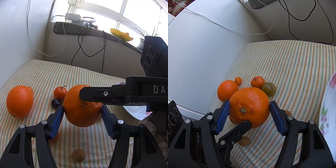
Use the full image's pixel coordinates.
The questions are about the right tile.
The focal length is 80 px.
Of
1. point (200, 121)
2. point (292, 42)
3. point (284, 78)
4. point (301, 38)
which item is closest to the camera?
point (200, 121)

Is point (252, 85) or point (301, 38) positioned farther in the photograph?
point (301, 38)

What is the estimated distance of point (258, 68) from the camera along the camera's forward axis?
0.780 ft

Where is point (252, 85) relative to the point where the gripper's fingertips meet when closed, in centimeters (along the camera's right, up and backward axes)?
(0.5, 2.9, -6.0)

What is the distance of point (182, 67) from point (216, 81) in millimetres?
169

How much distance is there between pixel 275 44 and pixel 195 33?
1.032 feet

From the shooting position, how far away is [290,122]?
66mm

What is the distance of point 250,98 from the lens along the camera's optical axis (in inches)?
4.26

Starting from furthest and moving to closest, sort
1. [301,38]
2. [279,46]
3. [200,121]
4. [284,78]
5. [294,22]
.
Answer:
[301,38] > [294,22] > [279,46] > [284,78] > [200,121]

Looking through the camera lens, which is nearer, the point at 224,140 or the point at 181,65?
the point at 224,140

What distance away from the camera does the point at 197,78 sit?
0.274 m

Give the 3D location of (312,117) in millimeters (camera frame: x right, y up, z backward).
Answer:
(106, -59, -101)

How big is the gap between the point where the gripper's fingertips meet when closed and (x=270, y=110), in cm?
3.8

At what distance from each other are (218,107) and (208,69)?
0.528ft

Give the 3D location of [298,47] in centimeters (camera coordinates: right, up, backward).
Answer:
(13.0, 10.1, -17.7)

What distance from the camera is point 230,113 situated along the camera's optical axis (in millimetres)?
115

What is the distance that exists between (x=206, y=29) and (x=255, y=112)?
13.97 inches

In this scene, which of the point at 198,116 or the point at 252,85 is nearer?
the point at 252,85

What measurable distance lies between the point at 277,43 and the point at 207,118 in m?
0.272

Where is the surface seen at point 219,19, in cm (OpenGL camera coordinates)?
(-14.5, 29.1, -25.0)

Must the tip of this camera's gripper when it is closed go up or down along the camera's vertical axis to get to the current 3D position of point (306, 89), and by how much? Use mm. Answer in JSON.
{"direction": "up", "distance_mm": 20}

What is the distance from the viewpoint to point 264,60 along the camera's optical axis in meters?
0.236

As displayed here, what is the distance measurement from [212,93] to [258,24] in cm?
47.0

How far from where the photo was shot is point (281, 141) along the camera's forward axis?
110 mm

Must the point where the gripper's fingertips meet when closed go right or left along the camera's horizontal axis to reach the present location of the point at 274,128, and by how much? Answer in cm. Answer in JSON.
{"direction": "right", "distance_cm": 4.7}

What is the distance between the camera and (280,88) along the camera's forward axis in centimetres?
16.7

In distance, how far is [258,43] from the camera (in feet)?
1.000
